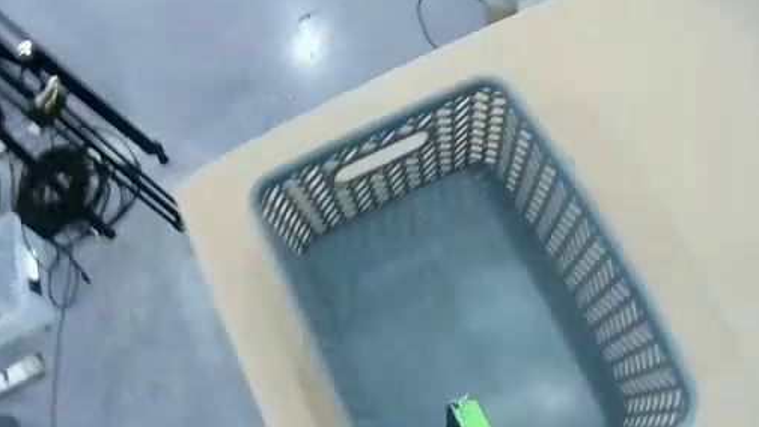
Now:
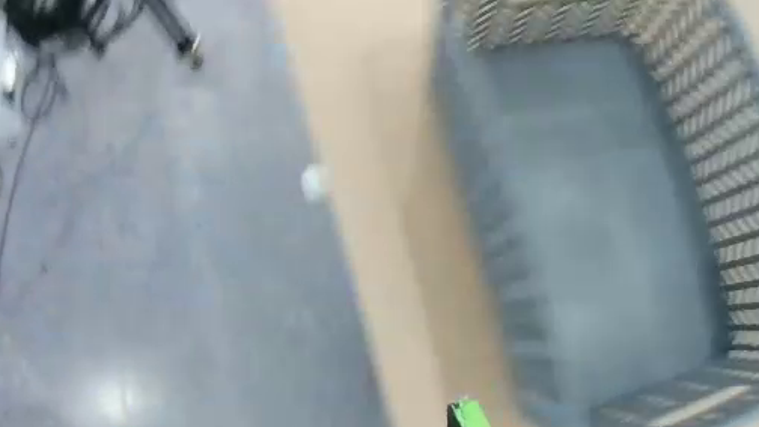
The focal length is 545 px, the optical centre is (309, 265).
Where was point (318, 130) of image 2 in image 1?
[228, 319]
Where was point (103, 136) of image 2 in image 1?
[125, 313]
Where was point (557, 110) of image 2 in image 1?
[417, 253]
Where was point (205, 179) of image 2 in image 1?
[221, 338]
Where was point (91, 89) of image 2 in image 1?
[107, 272]
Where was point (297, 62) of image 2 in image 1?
[206, 267]
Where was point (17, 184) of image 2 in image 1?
[57, 366]
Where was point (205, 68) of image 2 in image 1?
hidden
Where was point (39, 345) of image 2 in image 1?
out of view
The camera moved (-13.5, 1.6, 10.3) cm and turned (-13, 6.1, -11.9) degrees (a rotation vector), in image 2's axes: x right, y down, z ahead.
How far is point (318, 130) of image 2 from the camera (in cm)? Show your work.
Match in image 1: (228, 319)
Lens distortion: small
Corrected for the turn = (228, 319) rotated by (13, -6.1, 11.9) degrees = (170, 171)
Shift in x = 170 - 318 = -148 px
Pixels from centre = 170 - 309 = -139 px
Depth = (focal length · move right - pixels from centre · move ahead) / shift = (545 · (-13.5) - (-139) · 10.3) / (-148) = (-7357.5 - (-1431.7)) / (-148) = -5925.8 / (-148) = 40.0 cm
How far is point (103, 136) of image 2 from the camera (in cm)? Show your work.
Match in image 1: (125, 313)
Lens distortion: too large to triangulate
Estimated depth ≈ 135.6 cm
